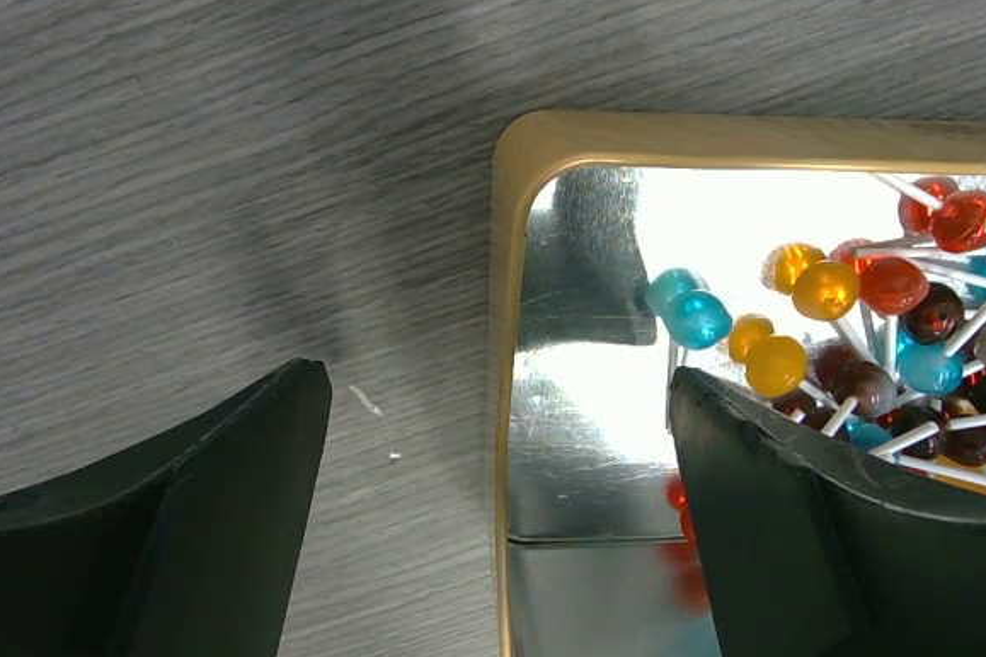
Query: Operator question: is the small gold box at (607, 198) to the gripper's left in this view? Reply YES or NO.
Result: NO
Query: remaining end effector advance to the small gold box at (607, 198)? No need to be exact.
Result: 3 cm
